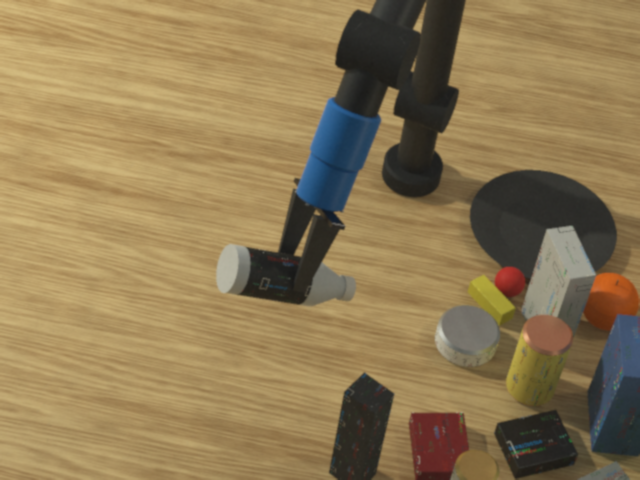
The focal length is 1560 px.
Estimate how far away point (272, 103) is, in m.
2.405
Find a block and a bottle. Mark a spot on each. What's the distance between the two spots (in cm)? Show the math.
Block: at (491, 299), depth ≈ 216.0 cm
Bottle: at (277, 277), depth ≈ 176.9 cm
Gap in the image plane ≈ 28.8 cm
Depth gap = 216.0 − 176.9 = 39.1 cm
Straight-line distance = √(gap in the image plane² + depth gap²) = √(28.8² + 39.1²) = 48.6 cm
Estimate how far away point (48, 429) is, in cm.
198.4
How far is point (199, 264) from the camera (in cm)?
218.3
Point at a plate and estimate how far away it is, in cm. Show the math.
Pixel: (535, 208)
Opposite edges: (472, 230), (611, 215)
Size in pixels = √((611 − 472)² + (230 − 215)²) = 140 px
Physical size ≈ 21.4 cm
Depth = focal length × physical size / size in pixels = 1560 × 21.4 / 140 = 238.5 cm
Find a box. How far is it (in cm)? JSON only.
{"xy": [617, 392], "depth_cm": 193.9}
